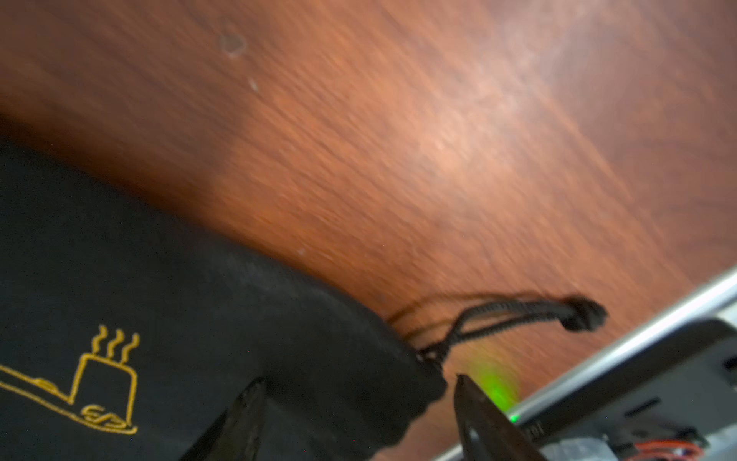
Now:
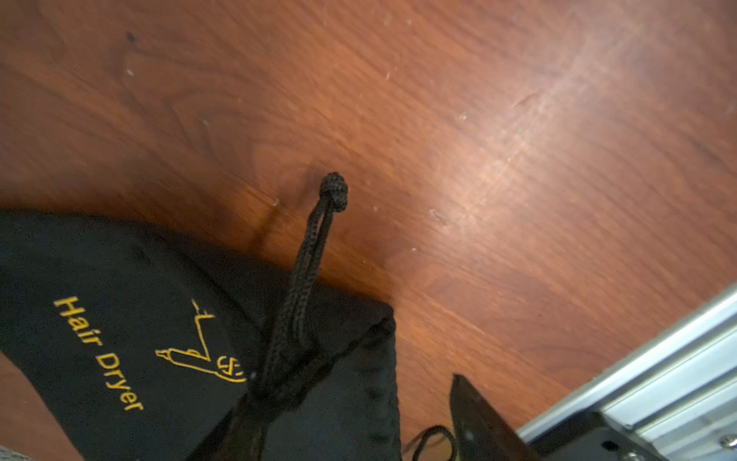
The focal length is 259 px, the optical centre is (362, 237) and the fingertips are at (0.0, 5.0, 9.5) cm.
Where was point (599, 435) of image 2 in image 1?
[724, 348]
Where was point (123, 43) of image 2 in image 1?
out of view
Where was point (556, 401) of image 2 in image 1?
[665, 305]
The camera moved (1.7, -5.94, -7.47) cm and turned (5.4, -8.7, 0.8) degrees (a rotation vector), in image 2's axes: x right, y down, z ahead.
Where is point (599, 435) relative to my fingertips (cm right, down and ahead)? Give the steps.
Same point in image 1: (724, 348)
Lens distortion: small
Without the rotation = (724, 348) rotated by (-5.4, 8.7, -0.8) degrees = (905, 410)
Parallax in x = 905 − 599 = 306 px
Pixels from centre = 905 − 362 = 543 px
Depth = (focal length × move right − pixels from centre × move ahead) ÷ parallax = (259 × 1.7 − 543 × (-7.47)) ÷ 306 = (440.3 − (-4056.21)) ÷ 306 = 4496.51 ÷ 306 = 14.7 cm
Right of the camera ≈ 13.5 cm
Down from the camera ≈ 10.5 cm
Offset = (right, down, depth) − fingertips = (13.5, 10.5, 14.7) − (0.0, 5.0, 9.5) = (13.5, 5.5, 5.2) cm
Between the fingers? no
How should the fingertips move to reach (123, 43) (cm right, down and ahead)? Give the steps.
Same point in image 1: out of view, so can't triangulate
Estimated depth ≈ 10.0 cm
Right of the camera ≈ -9.2 cm
Down from the camera ≈ -7.0 cm
Offset = (right, down, depth) − fingertips = (-9.2, -7.0, 10.0) − (0.0, 5.0, 9.5) = (-9.2, -12.0, 0.5) cm
Between the fingers? no
